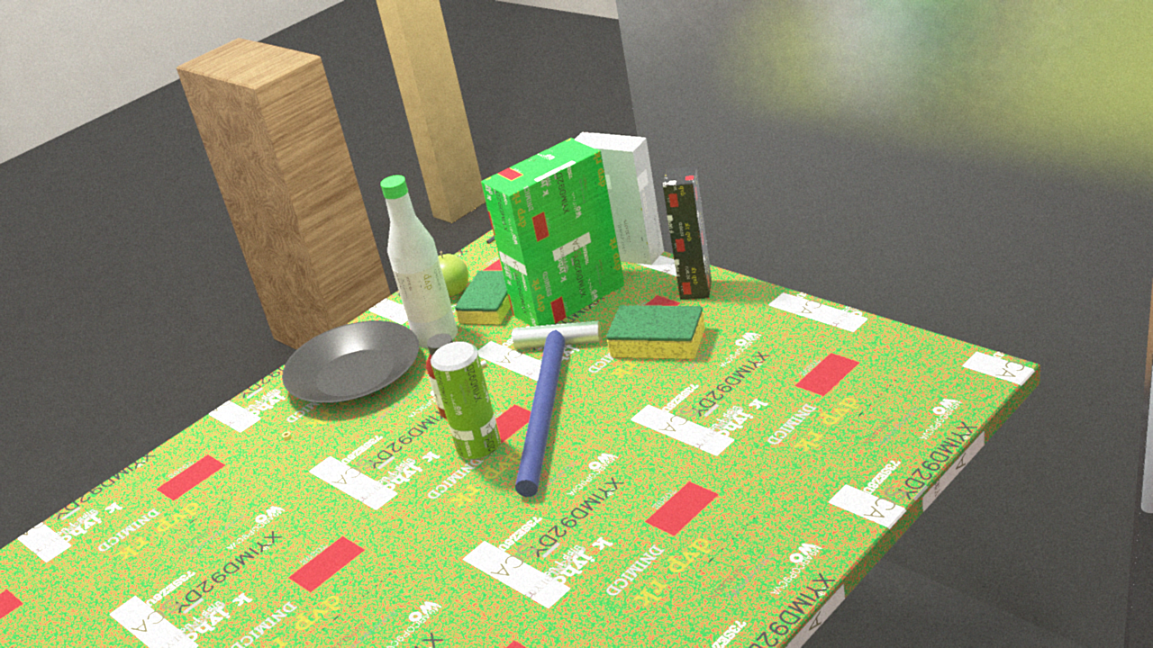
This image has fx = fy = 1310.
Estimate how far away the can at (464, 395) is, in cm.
154.1
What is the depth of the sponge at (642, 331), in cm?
160.0
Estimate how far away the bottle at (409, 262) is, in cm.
164.4
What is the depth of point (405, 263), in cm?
164.3
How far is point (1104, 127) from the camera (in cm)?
157.7
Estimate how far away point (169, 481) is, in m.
1.567
